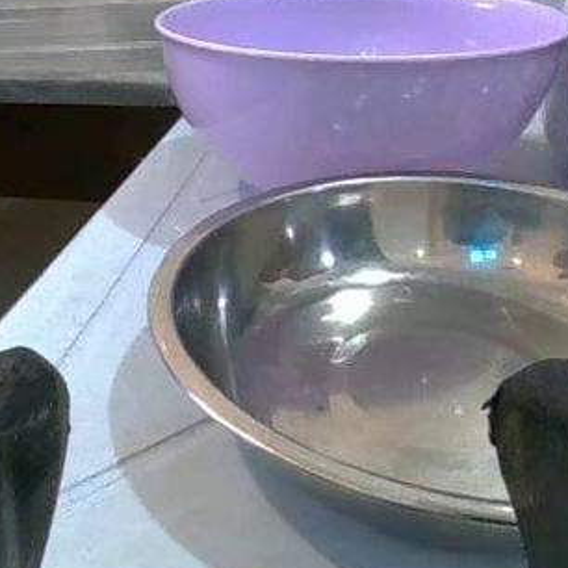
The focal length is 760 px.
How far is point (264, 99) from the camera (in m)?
0.231
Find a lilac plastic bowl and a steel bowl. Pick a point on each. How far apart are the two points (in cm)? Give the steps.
Lilac plastic bowl: pixel (307, 84), depth ≈ 22.0 cm
Steel bowl: pixel (344, 320), depth ≈ 21.6 cm
Difference in the image plane ≈ 7.0 cm
Depth difference = 22.0 - 21.6 = 0.4 cm
Distance = sqrt(difference in the image plane^2 + depth difference^2) = sqrt(7.0^2 + 0.4^2) = 7.0 cm
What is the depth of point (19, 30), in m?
0.568
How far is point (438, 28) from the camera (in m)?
0.313
